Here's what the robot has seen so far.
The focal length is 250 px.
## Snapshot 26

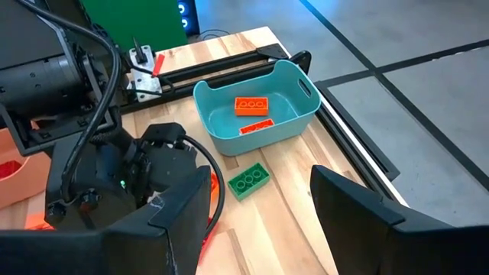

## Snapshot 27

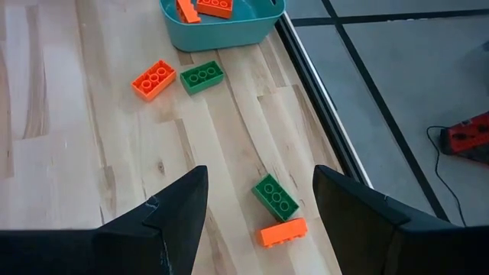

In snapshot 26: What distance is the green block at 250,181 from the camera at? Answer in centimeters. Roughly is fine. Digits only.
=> 41
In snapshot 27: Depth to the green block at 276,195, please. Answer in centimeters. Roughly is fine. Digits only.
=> 36
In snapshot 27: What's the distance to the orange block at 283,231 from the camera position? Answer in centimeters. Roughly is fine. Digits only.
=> 32
